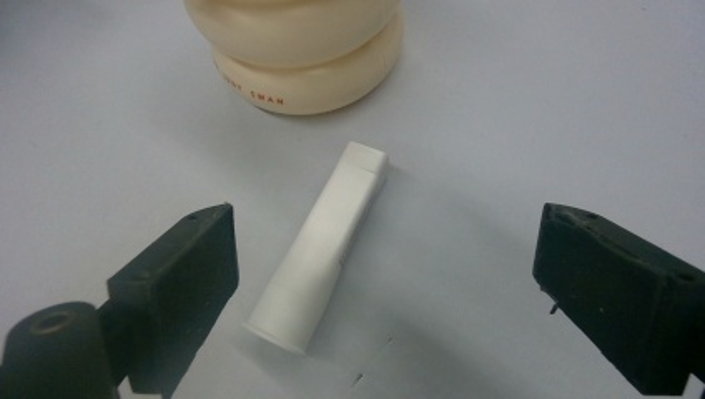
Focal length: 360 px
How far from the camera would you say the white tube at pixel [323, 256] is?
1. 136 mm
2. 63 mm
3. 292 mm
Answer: 1. 136 mm
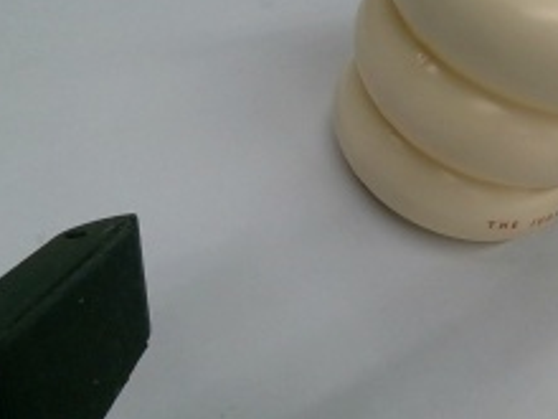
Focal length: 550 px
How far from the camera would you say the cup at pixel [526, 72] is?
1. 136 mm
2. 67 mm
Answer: 1. 136 mm
